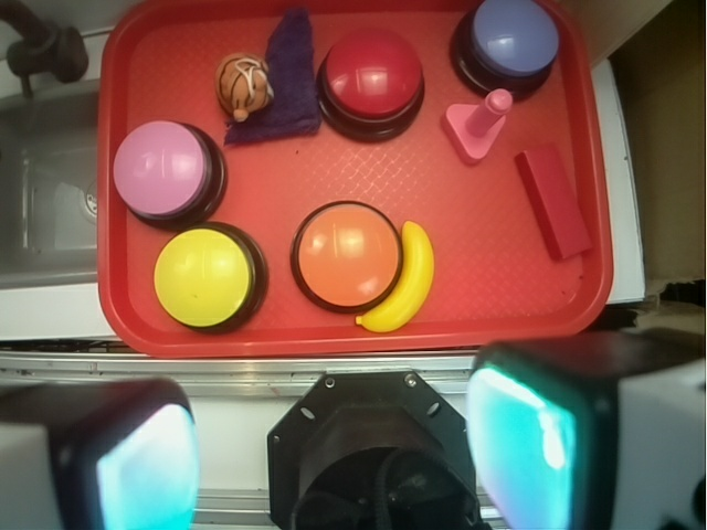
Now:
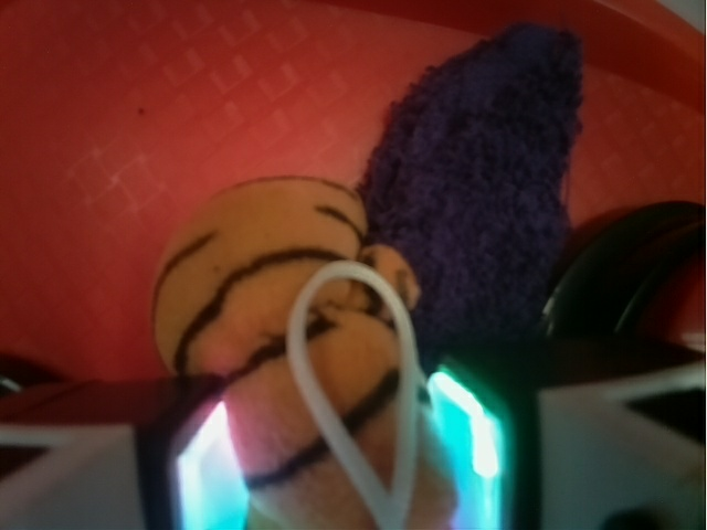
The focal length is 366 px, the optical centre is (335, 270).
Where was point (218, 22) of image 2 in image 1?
[221, 29]
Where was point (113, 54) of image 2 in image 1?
[194, 42]
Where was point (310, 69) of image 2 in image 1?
[248, 35]
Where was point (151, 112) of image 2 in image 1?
[207, 54]
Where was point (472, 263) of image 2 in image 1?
[291, 63]
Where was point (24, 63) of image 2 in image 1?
[166, 49]
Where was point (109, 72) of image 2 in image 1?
[194, 47]
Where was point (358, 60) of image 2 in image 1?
[260, 30]
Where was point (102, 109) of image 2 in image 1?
[193, 57]
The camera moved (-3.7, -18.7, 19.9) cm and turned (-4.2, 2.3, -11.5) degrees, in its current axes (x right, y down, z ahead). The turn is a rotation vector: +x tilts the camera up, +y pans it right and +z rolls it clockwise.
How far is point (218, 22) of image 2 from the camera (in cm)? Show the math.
In image 1: (221, 29)
Lens distortion: too large to triangulate
Depth by eye: about 8.3 cm
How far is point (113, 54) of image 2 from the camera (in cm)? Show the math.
In image 1: (194, 42)
Lens distortion: too large to triangulate
Depth by eye: about 8.2 cm
